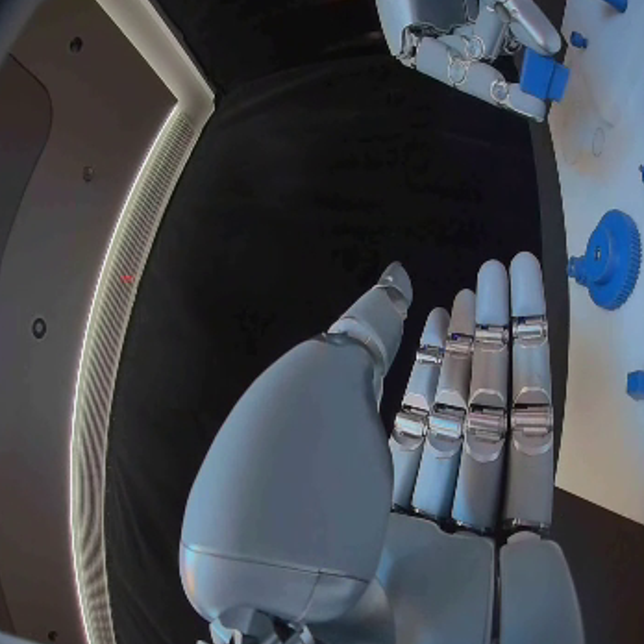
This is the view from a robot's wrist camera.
the spot at [330, 308] distance from lens	65 cm
the spot at [272, 185] distance from the spot at [478, 113]	70 cm
depth margin the spot at [272, 185] over the spot at [544, 132]	62 cm
